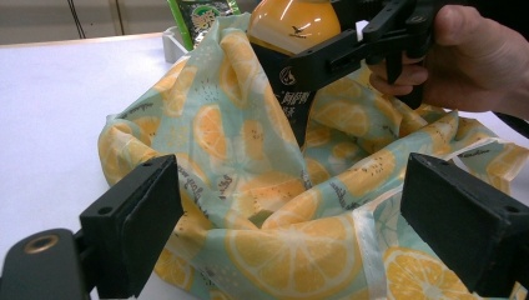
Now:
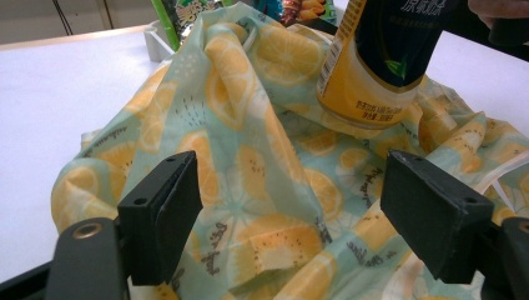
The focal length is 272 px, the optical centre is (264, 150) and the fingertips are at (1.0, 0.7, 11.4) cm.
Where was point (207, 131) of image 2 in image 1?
[219, 105]
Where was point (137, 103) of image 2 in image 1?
[162, 85]
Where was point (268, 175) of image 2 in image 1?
[266, 138]
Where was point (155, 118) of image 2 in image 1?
[179, 92]
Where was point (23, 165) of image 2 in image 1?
[54, 140]
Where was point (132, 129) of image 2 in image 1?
[156, 107]
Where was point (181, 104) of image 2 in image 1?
[199, 84]
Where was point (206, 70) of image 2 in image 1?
[220, 59]
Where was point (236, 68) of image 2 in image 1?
[244, 56]
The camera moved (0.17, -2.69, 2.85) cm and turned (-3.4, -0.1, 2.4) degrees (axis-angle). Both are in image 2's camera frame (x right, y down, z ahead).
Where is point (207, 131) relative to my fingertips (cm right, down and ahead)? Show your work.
Same point in image 1: (219, 105)
Lens distortion: small
Without the rotation = (219, 105) rotated by (3.4, 0.1, -2.4) degrees = (217, 90)
Disparity in y = 90 − 131 = -41 px
Pixels from centre = 90 − 150 = -60 px
Depth = (focal length × move down − pixels from centre × move ahead) / disparity = (272 × (-2.69) − (-60) × 2.85) / (-41) = (-731.68 − (-171)) / (-41) = -560.68 / (-41) = 13.7 cm
Right of the camera = (x − centre x) × depth / focal length = (207 − 264) × 13.7 / 272 = -2.9 cm
Down from the camera = (y − centre y) × depth / focal length = (131 − 150) × 13.7 / 272 = -1.0 cm
Offset = (right, down, depth) − fingertips = (-2.9, -1.0, 13.7) − (1.0, 0.7, 11.4) = (-3.9, -1.7, 2.3) cm
Would the fingertips close on that exact spot? no
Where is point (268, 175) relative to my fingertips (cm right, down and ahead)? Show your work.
Same point in image 1: (266, 138)
Lens distortion: small
Without the rotation = (266, 138) rotated by (3.4, 0.1, -2.4) degrees = (266, 122)
Disparity in y = 122 − 175 = -53 px
Pixels from centre = 122 − 150 = -28 px
Depth = (focal length × move down − pixels from centre × move ahead) / disparity = (272 × (-2.69) − (-28) × 2.85) / (-53) = (-731.68 − (-79.8)) / (-53) = -651.88 / (-53) = 12.3 cm
Right of the camera = (x − centre x) × depth / focal length = (268 − 264) × 12.3 / 272 = 0.2 cm
Down from the camera = (y − centre y) × depth / focal length = (175 − 150) × 12.3 / 272 = 1.1 cm
Offset = (right, down, depth) − fingertips = (0.2, 1.1, 12.3) − (1.0, 0.7, 11.4) = (-0.8, 0.4, 0.9) cm
Would the fingertips close on that exact spot? maybe
